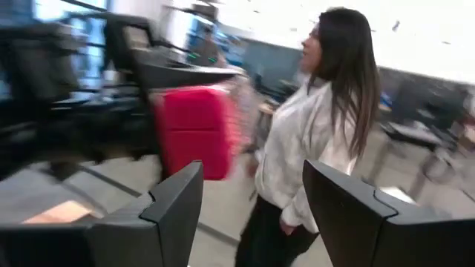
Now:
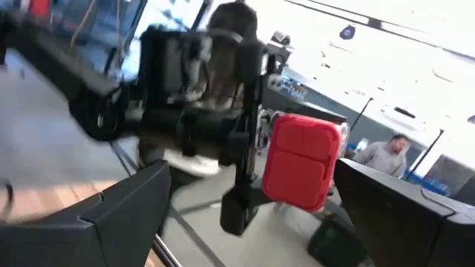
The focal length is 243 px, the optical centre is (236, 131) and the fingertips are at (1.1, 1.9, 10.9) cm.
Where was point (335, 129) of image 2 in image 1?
[215, 92]
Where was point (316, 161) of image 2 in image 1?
[210, 130]
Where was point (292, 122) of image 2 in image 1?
[173, 98]
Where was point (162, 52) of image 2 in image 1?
[16, 56]
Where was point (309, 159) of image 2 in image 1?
[203, 131]
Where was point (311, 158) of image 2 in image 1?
[203, 129]
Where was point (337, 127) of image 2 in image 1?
[219, 88]
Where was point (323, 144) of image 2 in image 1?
[209, 111]
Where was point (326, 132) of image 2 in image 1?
[207, 98]
